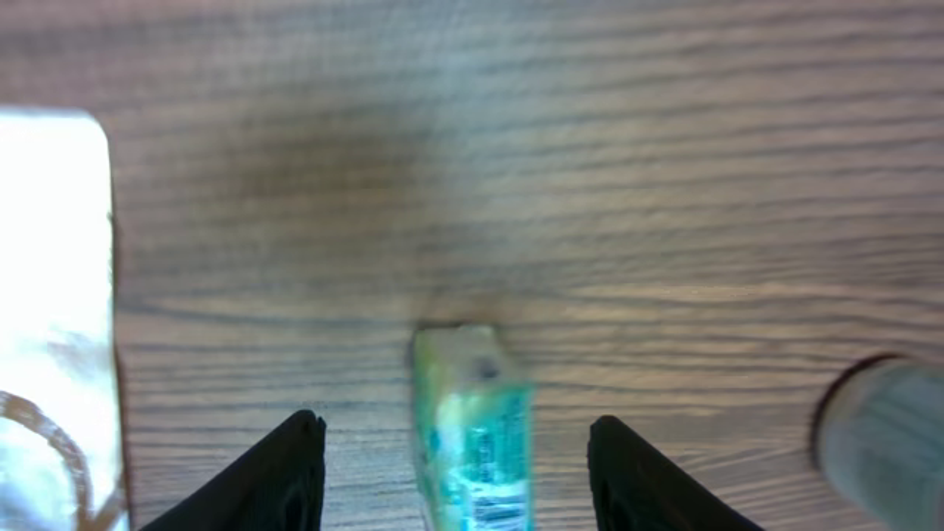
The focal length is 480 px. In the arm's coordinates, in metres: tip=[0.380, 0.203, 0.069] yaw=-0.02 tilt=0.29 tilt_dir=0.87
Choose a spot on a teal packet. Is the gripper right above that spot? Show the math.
Teal packet: at (474, 388)
Where the gripper would land: (444, 371)
Error right in the picture: about 0.006 m
Error up in the picture: about -0.003 m
Picture right, in the arm's axes = (cos(yaw), sin(yaw)) = (cos(-0.02), sin(-0.02)) = (1.000, -0.020)
Picture up, in the arm's axes = (-sin(yaw), cos(yaw)) = (0.020, 1.000)
Move = error right * picture right + error up * picture up = 0.006 * (1.000, -0.020) + (-0.003) * (0.020, 1.000) = (0.006, -0.003) m
Goal = tip + move = (0.380, 0.203) + (0.006, -0.003) = (0.386, 0.200) m
Length of the move = sqrt(0.006^2 + (-0.003)^2) = 0.007 m
Lined up (within 0.02 m)? 0.007 < 0.02, so yes
